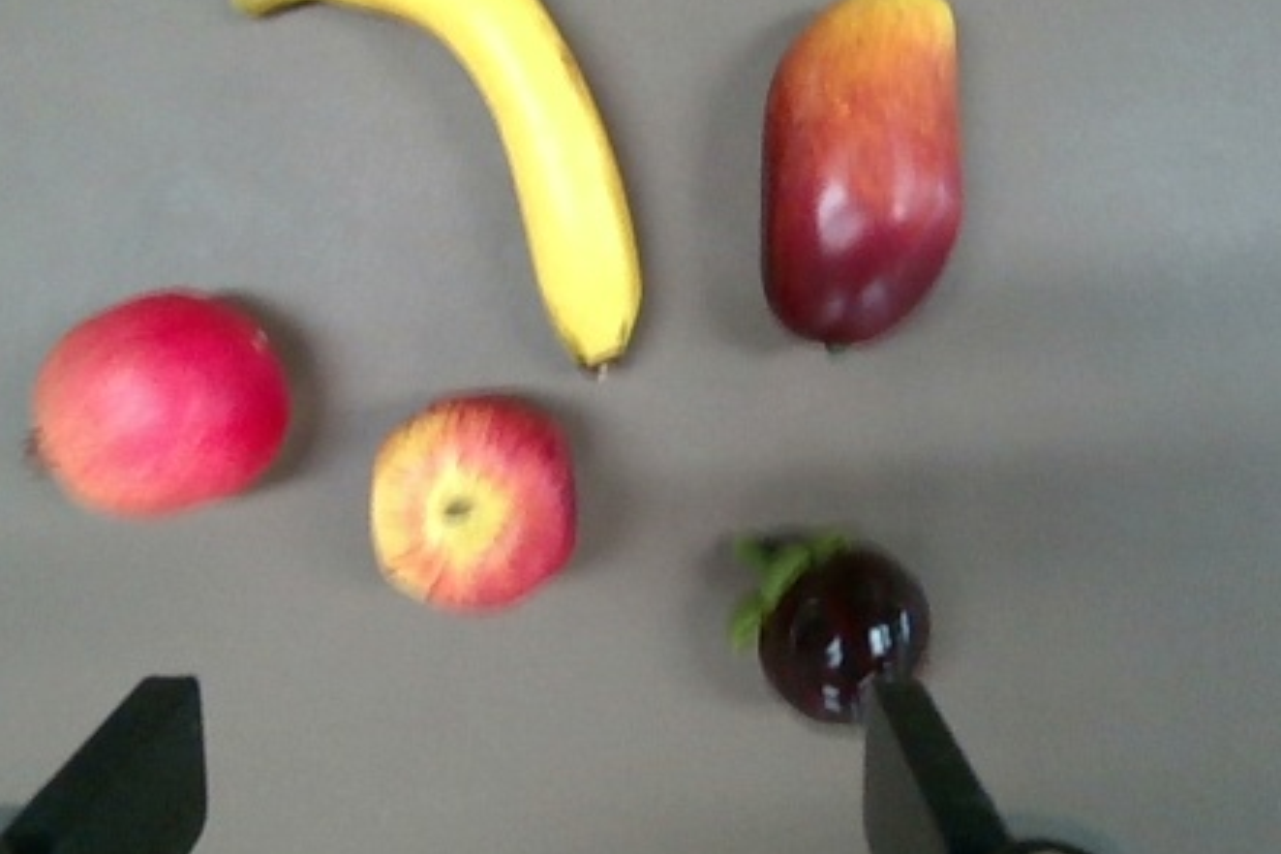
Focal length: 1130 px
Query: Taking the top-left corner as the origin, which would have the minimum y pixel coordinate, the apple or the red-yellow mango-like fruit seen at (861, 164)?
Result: the red-yellow mango-like fruit
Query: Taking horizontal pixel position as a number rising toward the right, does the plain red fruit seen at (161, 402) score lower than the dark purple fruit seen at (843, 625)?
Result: yes
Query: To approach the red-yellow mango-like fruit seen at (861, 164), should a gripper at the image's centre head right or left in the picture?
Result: right
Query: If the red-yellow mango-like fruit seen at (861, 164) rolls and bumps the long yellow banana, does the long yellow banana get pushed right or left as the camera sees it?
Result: left
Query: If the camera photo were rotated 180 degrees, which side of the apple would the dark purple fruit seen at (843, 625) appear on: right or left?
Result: left
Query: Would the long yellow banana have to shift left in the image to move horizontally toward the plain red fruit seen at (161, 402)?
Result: yes
